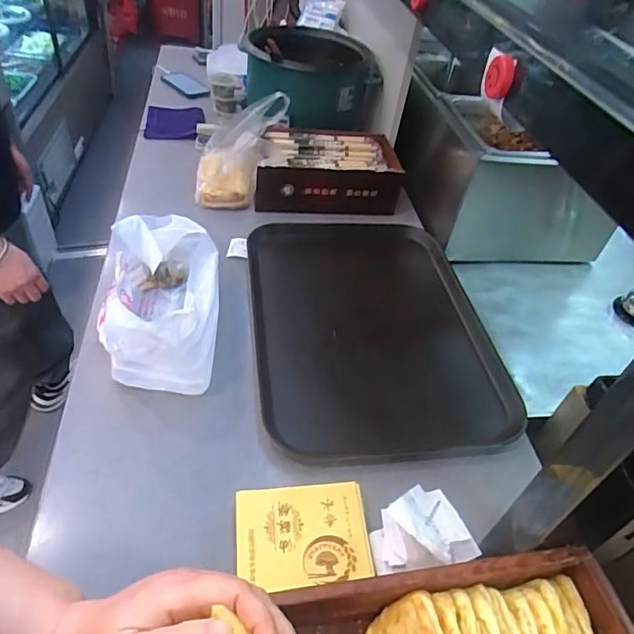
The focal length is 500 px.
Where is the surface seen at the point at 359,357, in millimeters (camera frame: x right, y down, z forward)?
(61, 59, 722)

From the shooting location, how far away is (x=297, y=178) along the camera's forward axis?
0.905 metres

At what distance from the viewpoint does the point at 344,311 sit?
2.533ft

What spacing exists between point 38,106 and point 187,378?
1.940m

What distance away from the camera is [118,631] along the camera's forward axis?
256mm

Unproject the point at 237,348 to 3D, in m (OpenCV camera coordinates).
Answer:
(-0.114, 0.044, 0.715)

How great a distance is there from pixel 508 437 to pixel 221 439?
0.363 metres

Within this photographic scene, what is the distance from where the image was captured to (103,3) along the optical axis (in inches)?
81.41

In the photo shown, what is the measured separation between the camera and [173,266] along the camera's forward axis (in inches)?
29.97

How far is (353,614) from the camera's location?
1.512ft

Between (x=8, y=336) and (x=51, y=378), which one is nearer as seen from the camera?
(x=8, y=336)

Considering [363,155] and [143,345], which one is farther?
[363,155]

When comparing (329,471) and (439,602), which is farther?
(329,471)

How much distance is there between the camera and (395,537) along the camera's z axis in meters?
0.528

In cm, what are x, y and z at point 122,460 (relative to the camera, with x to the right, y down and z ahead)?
(-22.8, 16.9, 58.5)

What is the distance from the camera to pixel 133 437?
0.604m

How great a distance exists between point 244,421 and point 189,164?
2.403 feet

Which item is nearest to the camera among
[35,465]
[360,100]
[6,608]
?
[6,608]

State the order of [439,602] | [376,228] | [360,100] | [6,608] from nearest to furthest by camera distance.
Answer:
1. [6,608]
2. [439,602]
3. [376,228]
4. [360,100]

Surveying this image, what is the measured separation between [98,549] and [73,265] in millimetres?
1584

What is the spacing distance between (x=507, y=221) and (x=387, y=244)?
23.6cm

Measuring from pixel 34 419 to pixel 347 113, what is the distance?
1153 millimetres

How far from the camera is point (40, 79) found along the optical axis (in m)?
1.965
